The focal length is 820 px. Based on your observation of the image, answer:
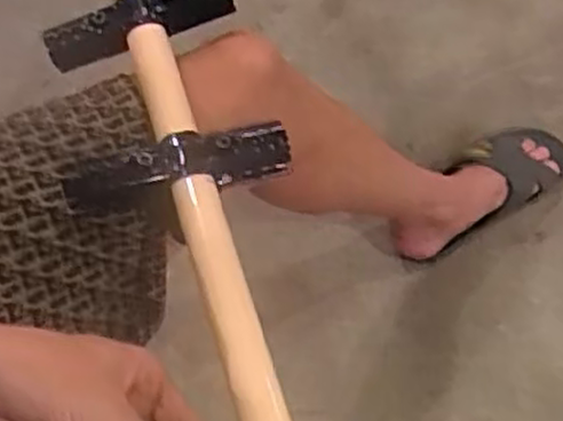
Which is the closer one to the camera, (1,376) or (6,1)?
(1,376)

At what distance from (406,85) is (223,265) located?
63.9cm

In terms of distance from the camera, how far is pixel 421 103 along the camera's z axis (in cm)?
104.8

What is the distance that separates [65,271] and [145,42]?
0.163 meters

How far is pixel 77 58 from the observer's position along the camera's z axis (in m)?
0.568

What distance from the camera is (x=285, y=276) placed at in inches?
38.76

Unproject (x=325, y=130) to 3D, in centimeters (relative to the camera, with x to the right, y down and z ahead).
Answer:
(3.5, -6.4, 65.6)

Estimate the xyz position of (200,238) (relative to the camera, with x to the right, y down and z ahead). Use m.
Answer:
(-0.048, 0.017, 0.490)

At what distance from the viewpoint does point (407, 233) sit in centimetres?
93.7

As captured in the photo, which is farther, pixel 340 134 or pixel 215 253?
pixel 340 134

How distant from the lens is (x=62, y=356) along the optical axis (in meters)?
0.398

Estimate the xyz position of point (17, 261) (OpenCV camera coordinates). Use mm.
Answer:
(-161, 31, 507)

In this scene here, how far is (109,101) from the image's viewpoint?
21.54 inches

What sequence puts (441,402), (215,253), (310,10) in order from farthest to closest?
1. (310,10)
2. (441,402)
3. (215,253)

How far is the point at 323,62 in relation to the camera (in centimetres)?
105.0

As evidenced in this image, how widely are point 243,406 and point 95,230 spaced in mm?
158

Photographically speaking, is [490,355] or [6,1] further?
[6,1]

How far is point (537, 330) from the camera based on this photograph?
0.952 meters

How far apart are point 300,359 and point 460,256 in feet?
0.742

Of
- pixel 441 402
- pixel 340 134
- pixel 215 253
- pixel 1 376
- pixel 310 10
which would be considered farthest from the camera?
pixel 310 10

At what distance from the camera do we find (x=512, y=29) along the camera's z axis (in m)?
1.094

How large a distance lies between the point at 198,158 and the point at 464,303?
537 mm

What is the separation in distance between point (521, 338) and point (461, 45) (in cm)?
39.7
